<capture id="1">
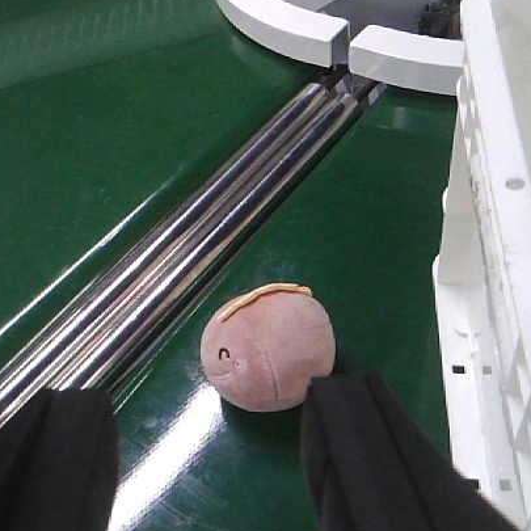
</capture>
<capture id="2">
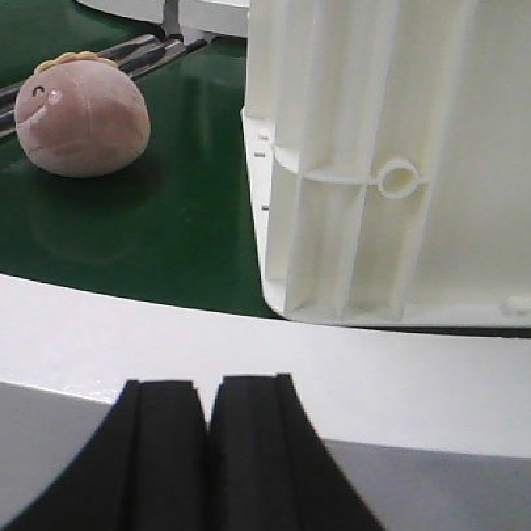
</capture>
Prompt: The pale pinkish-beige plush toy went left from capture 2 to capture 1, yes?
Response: no

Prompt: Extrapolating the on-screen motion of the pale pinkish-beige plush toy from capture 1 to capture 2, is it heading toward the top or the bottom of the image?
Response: the top

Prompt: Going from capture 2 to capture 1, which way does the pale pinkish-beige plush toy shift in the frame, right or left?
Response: right

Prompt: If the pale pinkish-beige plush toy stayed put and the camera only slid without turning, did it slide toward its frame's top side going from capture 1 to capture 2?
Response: no

